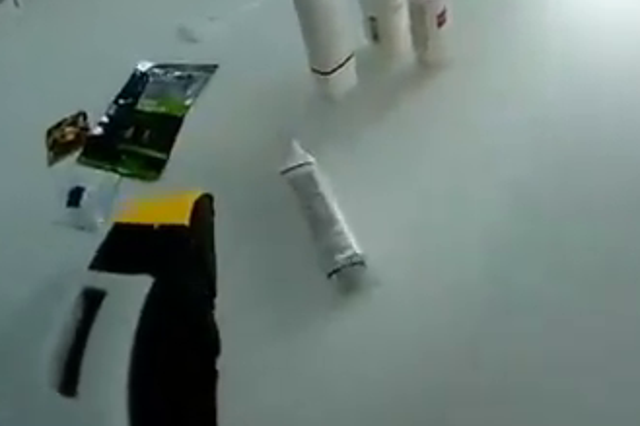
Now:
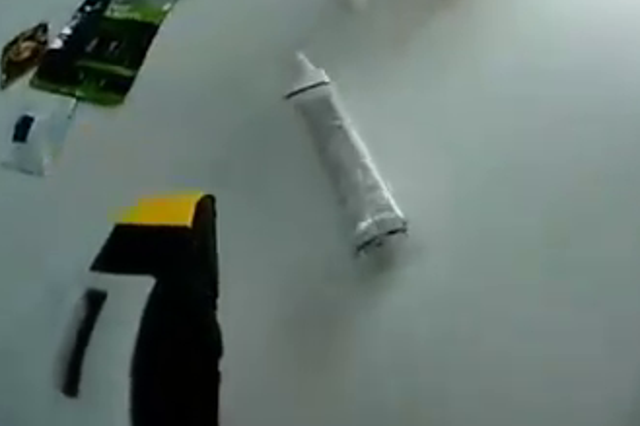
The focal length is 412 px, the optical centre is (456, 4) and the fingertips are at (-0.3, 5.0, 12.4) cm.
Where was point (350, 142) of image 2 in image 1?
[326, 203]
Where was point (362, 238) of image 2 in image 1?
[331, 268]
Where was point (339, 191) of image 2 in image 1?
[318, 238]
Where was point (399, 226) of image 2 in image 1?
[358, 260]
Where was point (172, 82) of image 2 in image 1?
[195, 162]
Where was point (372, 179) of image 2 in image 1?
[339, 227]
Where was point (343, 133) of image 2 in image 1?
[321, 197]
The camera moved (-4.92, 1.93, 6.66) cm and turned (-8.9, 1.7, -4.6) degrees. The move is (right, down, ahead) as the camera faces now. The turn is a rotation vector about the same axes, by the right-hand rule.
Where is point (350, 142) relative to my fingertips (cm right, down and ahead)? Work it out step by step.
Same point in image 1: (326, 203)
Lens distortion: too large to triangulate
Estimated depth ≈ 16.8 cm
Right of the camera ≈ -4.6 cm
Down from the camera ≈ 6.0 cm
From the fingertips = (right, down, depth) - fingertips = (-4.6, 6.0, 16.8) - (-0.3, 5.0, 12.4) = (-4.3, 1.0, 4.4) cm
Between the fingers? no
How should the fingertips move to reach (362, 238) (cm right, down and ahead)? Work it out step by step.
Same point in image 1: (331, 268)
Lens distortion: too large to triangulate
Estimated depth ≈ 13.9 cm
Right of the camera ≈ -3.7 cm
Down from the camera ≈ 9.1 cm
From the fingertips = (right, down, depth) - fingertips = (-3.7, 9.1, 13.9) - (-0.3, 5.0, 12.4) = (-3.4, 4.1, 1.5) cm
Between the fingers? no
